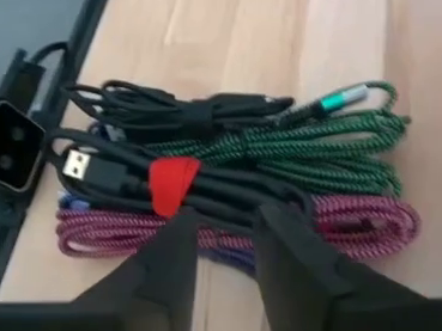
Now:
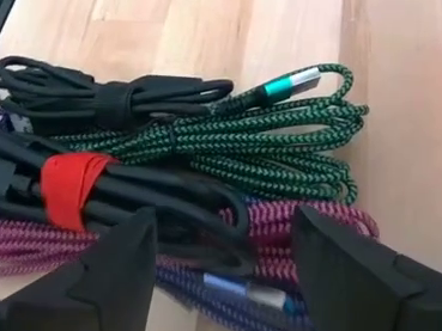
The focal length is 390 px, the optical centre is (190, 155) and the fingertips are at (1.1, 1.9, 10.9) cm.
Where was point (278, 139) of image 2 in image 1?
[333, 145]
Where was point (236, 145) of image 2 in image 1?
[298, 150]
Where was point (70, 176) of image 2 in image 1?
[172, 176]
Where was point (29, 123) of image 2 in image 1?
[123, 133]
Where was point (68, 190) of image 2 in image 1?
[172, 187]
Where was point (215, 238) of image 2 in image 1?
[289, 224]
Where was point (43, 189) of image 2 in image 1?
[150, 186]
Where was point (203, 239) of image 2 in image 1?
[280, 224]
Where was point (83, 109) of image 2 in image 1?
[170, 122]
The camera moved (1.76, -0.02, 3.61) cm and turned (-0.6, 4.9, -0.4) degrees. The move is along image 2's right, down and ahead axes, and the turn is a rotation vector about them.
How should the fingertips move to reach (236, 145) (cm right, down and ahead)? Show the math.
In image 1: (298, 150)
Lens distortion: small
With the camera's turn undone = (298, 150) rotated by (0.6, -4.9, 0.4) degrees = (263, 147)
Shift in x = 263 - 236 = 27 px
Pixels from centre = 263 - 190 = 73 px
Depth = (focal length * move right - pixels from centre * move ahead) / shift = (390 * 1.76 - 73 * 3.61) / 27 = (686.4 - 263.53) / 27 = 422.87 / 27 = 15.7 cm
Right of the camera = (x - centre x) * depth / focal length = (236 - 190) * 15.7 / 390 = 1.9 cm
Down from the camera = (y - centre y) * depth / focal length = (145 - 155) * 15.7 / 390 = -0.4 cm
Offset = (right, down, depth) - fingertips = (1.9, -0.4, 15.7) - (1.1, 1.9, 10.9) = (0.8, -2.3, 4.8) cm
If I closed now, would that point be between the fingertips? no
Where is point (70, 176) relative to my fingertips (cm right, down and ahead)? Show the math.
In image 1: (172, 176)
Lens distortion: small
With the camera's turn undone = (172, 176) rotated by (0.6, -4.9, 0.4) degrees = (138, 172)
Shift in x = 138 - 70 = 68 px
Pixels from centre = 138 - 190 = -52 px
Depth = (focal length * move right - pixels from centre * move ahead) / shift = (390 * 1.76 - (-52) * 3.61) / 68 = (686.4 - (-187.72)) / 68 = 874.12 / 68 = 12.9 cm
Right of the camera = (x - centre x) * depth / focal length = (70 - 190) * 12.9 / 390 = -4.0 cm
Down from the camera = (y - centre y) * depth / focal length = (176 - 155) * 12.9 / 390 = 0.7 cm
Offset = (right, down, depth) - fingertips = (-4.0, 0.7, 12.9) - (1.1, 1.9, 10.9) = (-5.1, -1.2, 2.0) cm
If I closed now, would that point be between the fingertips? no
